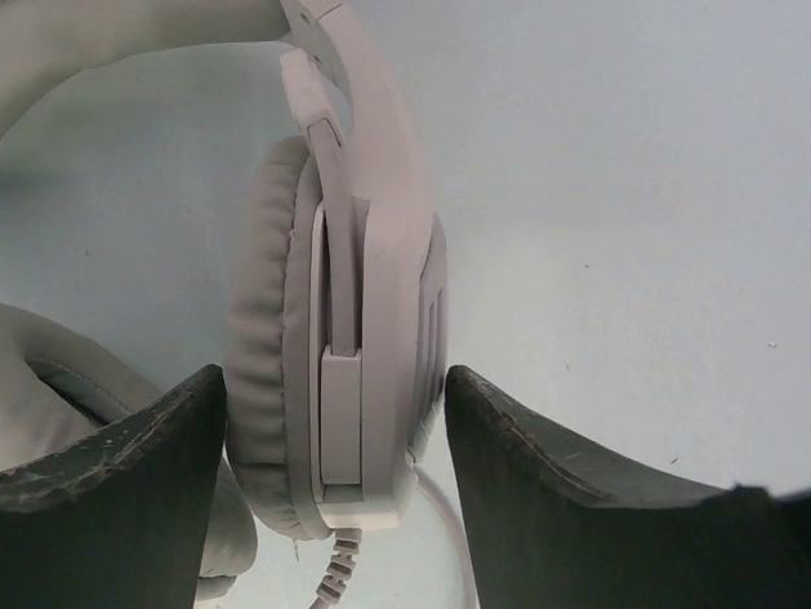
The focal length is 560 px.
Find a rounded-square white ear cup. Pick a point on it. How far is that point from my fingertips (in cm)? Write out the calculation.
Where the fingertips would meet: at (333, 377), depth ~ 14.9 cm
Rounded-square white ear cup: at (268, 310), depth ~ 12.9 cm
Ahead = object depth - fingertip depth = 12.9 - 14.9 = -2.0 cm
Right of the fingertips ~ -1.5 cm
Down from the fingertips ~ -1.8 cm
Straight-line distance = sqrt(ahead**2 + right**2 + down**2) = sqrt((-2.0)**2 + (-1.5)**2 + (-1.8)**2) = 3.1 cm
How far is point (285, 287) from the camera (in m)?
0.129
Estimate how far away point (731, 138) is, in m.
0.223
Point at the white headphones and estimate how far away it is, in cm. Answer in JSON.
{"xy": [10, 386], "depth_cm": 13.5}
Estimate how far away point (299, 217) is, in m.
0.131
